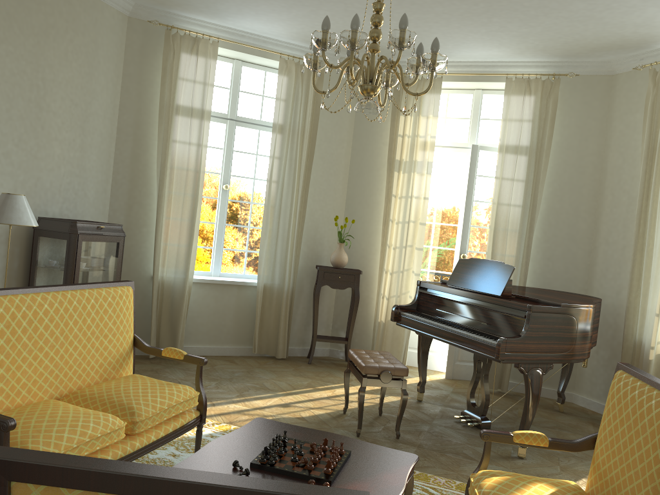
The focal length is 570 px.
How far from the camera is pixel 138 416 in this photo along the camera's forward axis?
2803 millimetres

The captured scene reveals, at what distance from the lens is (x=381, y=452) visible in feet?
9.04

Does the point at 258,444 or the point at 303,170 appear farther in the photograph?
the point at 303,170

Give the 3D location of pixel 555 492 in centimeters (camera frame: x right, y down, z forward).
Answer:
(90, 98, 229)

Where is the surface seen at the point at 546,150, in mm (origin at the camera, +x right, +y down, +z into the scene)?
(2292, -1028, 6059)

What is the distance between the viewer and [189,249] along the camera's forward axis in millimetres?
5987

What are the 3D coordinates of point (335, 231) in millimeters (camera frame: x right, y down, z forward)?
(67, -193, 6981)

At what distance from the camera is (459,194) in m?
6.85

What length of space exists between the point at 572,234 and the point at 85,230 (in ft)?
15.9

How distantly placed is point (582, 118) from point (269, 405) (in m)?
4.39

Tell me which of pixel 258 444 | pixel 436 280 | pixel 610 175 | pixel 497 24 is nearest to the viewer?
pixel 258 444

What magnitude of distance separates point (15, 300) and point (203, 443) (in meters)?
1.71

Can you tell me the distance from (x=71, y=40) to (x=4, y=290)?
3368 millimetres

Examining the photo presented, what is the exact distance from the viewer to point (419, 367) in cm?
551

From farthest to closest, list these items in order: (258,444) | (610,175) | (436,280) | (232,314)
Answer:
(436,280) → (232,314) → (610,175) → (258,444)

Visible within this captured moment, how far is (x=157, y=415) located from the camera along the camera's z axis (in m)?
2.91

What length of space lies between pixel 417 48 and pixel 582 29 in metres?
3.05

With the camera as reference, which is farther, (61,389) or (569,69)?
(569,69)

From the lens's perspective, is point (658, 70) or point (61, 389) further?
point (658, 70)

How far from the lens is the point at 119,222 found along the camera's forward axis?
5.94 metres

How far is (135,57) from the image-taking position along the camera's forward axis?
19.3 ft

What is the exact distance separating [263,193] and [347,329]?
6.27 ft

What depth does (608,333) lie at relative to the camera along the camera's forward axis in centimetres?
579
